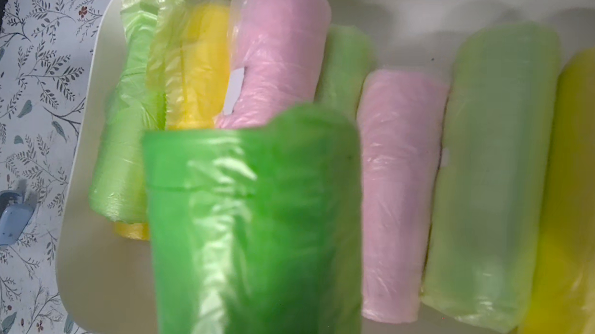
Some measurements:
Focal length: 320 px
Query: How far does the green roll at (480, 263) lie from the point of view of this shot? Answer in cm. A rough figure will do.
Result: Looks like 16 cm.
